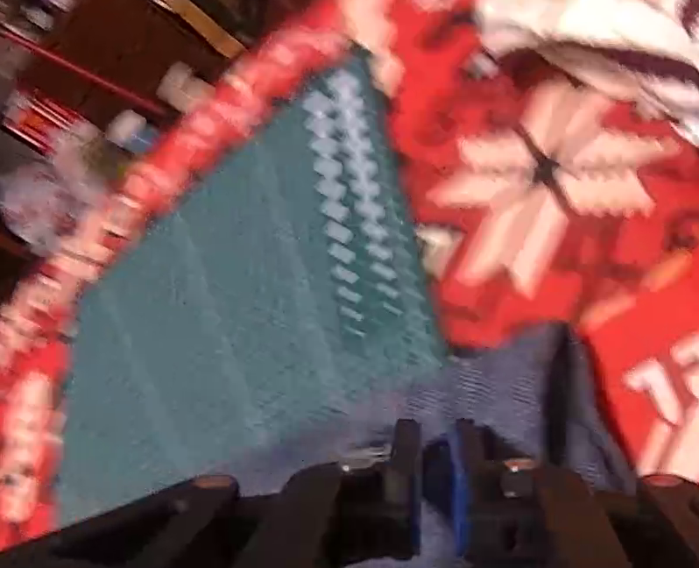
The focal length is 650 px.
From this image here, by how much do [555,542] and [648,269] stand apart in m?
0.140

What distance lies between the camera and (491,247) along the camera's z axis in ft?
0.772

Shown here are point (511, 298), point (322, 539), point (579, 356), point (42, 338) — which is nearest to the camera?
point (322, 539)

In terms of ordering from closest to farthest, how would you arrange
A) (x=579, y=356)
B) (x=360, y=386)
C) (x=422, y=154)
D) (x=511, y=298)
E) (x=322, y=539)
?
(x=322, y=539), (x=579, y=356), (x=511, y=298), (x=360, y=386), (x=422, y=154)

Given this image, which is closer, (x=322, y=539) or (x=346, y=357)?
(x=322, y=539)

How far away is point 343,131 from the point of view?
33.3cm

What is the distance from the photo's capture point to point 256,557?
68mm

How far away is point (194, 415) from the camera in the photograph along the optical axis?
314 millimetres

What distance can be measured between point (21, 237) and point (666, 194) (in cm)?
242.8

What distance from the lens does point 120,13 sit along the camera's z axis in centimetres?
172.9

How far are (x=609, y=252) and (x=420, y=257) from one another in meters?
0.079

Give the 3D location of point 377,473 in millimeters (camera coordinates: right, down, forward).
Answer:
(4, 30, 100)

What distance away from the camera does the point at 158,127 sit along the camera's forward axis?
196.4 centimetres

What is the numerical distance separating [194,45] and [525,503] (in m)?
1.982

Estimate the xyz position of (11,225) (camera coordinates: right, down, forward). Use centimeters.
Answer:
(-126.2, -20.9, 218.1)

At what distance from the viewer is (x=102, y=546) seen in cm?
7.3

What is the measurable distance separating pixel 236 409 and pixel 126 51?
5.972ft

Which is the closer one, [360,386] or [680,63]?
[680,63]

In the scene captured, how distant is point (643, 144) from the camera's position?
0.666 feet

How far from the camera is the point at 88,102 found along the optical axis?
6.386ft

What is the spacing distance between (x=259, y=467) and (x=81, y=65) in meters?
1.944

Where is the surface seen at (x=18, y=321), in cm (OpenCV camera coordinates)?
(-33.1, 3.7, 58.8)

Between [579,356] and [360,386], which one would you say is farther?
[360,386]
